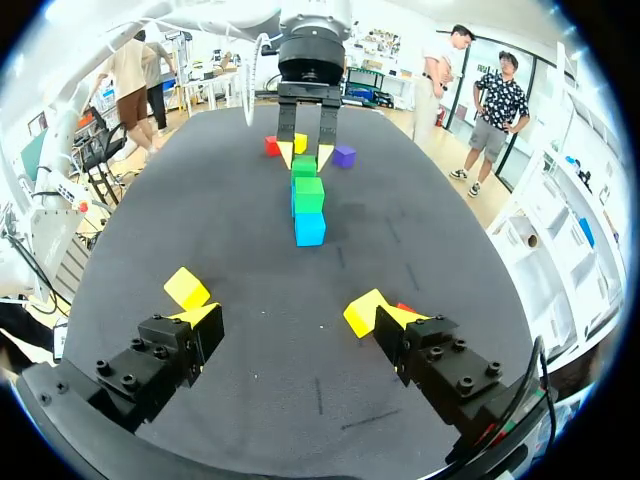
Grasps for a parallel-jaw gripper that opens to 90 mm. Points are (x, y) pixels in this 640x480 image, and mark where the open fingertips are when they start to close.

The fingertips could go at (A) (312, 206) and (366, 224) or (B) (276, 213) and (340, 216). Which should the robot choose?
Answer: B

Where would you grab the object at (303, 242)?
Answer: [[285, 214], [330, 211]]

